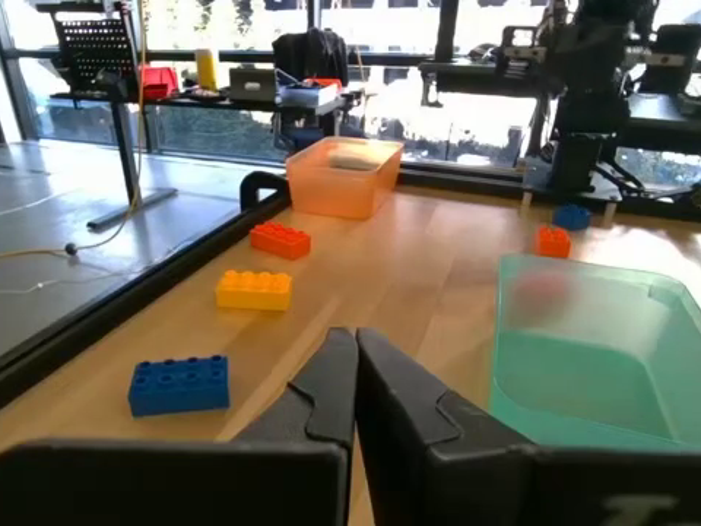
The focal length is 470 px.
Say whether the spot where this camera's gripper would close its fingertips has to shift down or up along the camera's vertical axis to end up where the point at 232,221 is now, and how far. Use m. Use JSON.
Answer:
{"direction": "up", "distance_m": 0.071}

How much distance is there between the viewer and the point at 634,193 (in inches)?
27.40

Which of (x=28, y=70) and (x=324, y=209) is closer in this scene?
(x=324, y=209)

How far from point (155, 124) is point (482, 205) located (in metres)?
4.209

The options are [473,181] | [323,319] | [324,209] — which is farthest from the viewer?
[473,181]

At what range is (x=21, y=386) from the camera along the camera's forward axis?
307 mm

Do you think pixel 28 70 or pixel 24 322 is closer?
pixel 24 322

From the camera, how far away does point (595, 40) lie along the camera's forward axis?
0.492m

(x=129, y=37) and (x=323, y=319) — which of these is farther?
(x=129, y=37)

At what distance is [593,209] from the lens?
680 mm

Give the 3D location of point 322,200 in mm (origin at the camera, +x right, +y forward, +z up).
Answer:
(-40, 644, 84)

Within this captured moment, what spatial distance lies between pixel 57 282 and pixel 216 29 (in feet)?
6.783

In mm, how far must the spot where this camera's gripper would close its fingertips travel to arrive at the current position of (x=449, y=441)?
52

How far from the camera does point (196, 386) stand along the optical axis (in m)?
0.305

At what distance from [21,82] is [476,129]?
4369 mm

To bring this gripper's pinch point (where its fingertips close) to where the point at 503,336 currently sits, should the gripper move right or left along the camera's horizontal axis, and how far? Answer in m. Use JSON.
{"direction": "right", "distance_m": 0.125}

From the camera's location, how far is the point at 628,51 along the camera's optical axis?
49.2 cm

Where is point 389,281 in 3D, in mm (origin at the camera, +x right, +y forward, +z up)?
(38, 485, -19)

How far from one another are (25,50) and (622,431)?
18.035 ft

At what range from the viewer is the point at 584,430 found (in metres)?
0.232

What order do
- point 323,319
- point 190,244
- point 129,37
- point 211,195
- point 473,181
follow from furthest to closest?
point 211,195 → point 129,37 → point 473,181 → point 190,244 → point 323,319

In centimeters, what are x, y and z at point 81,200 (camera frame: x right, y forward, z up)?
(-205.3, 343.2, 47.4)

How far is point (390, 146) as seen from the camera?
75.5 cm

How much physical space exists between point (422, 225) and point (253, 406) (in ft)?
1.248

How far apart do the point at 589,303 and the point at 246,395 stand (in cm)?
27.6

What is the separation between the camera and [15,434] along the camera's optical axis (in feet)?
0.908

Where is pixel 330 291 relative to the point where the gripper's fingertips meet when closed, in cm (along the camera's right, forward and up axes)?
(-2.1, 35.1, -0.7)
